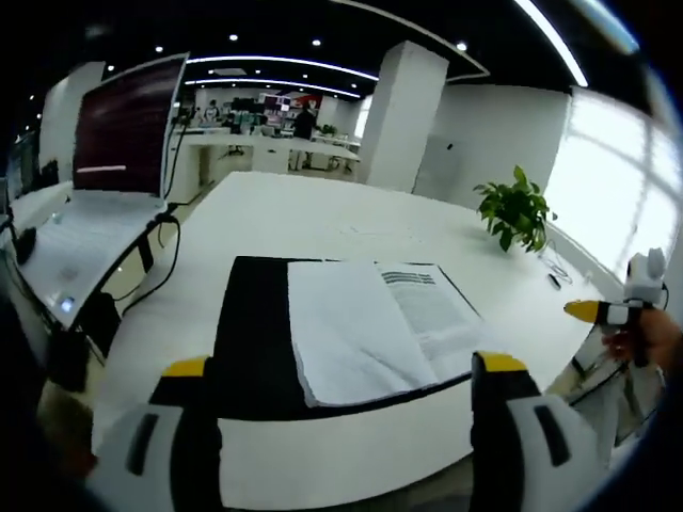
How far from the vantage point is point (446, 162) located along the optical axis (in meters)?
3.14

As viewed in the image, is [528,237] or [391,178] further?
[391,178]

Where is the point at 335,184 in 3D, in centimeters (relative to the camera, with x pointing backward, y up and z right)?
(-106.2, 35.2, -4.2)

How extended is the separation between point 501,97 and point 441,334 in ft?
11.67

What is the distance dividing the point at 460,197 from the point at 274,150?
2574 millimetres

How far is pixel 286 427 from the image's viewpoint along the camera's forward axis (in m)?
0.19

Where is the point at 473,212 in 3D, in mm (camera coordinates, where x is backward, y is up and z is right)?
(-1336, 295, 881)

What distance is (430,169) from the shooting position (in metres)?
3.50

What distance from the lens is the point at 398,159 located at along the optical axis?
9.171 feet

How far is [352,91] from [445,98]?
11.880 feet

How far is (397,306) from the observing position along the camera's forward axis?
1.273 ft

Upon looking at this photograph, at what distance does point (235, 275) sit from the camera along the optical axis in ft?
1.25

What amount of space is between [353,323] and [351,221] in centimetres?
41.9

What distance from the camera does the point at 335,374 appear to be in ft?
0.85

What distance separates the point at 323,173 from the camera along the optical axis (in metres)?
4.47

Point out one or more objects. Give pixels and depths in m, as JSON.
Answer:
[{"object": "folder", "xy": [359, 321], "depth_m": 0.346}]

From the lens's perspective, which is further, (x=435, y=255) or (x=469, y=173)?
(x=469, y=173)

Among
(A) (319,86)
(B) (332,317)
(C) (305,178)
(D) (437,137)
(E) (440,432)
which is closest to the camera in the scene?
(E) (440,432)
